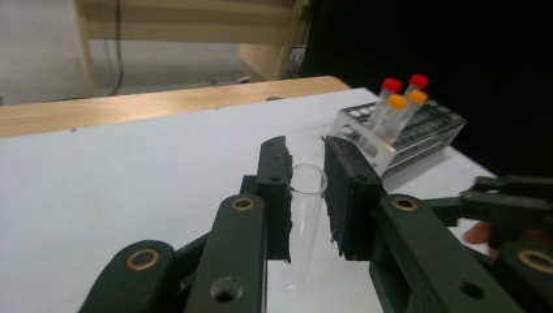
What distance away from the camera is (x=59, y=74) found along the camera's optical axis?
1.610 meters

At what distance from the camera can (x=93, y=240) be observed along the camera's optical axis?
0.831 ft

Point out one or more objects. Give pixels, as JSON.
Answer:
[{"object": "uncapped test tube", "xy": [303, 221]}]

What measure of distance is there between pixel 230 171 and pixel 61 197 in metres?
0.177

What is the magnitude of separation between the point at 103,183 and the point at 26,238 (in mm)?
80

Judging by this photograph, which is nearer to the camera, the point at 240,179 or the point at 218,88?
the point at 240,179

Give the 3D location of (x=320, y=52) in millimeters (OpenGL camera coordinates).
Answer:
(237, 562, -1529)

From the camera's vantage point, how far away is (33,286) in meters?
0.216

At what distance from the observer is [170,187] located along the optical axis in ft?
1.053

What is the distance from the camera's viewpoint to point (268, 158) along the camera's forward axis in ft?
0.311

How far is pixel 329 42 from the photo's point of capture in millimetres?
1495

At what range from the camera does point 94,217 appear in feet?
0.888

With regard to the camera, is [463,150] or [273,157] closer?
[273,157]

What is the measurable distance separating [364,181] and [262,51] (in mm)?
2198

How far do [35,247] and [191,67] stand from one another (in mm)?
2022

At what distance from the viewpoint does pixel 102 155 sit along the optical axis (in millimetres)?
330

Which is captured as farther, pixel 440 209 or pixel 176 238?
pixel 176 238

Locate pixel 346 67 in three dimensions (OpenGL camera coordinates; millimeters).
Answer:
(363, 464, -1467)
